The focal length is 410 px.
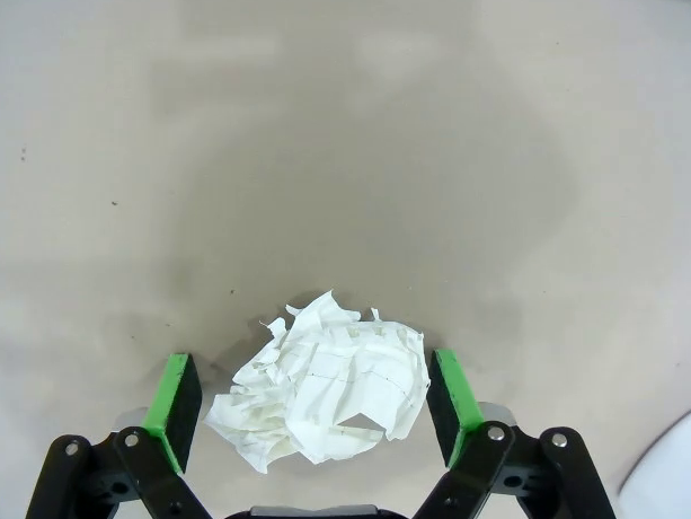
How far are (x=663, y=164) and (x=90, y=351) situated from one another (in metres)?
0.23

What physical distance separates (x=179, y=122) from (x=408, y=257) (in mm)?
77

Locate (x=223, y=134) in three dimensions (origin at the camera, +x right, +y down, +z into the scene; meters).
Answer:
(-0.032, -0.033, 0.103)

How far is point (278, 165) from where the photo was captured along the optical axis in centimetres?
10.8

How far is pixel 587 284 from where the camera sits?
0.451ft

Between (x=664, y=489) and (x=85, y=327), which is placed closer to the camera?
(x=85, y=327)

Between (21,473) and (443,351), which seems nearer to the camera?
(443,351)

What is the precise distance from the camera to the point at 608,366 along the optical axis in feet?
0.53

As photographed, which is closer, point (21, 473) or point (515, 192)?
point (515, 192)

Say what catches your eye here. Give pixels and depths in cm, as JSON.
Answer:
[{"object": "bench", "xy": [348, 154], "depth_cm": 10.9}]

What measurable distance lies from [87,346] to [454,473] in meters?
0.13

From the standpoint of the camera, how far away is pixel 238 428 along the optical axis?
0.12m

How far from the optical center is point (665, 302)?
0.15 meters

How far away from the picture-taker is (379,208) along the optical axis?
11.7 centimetres

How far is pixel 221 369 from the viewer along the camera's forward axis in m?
0.14

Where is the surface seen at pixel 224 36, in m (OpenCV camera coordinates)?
(-0.031, -0.057, 0.091)

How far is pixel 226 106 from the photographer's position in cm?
9.9

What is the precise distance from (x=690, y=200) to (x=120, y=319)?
224mm
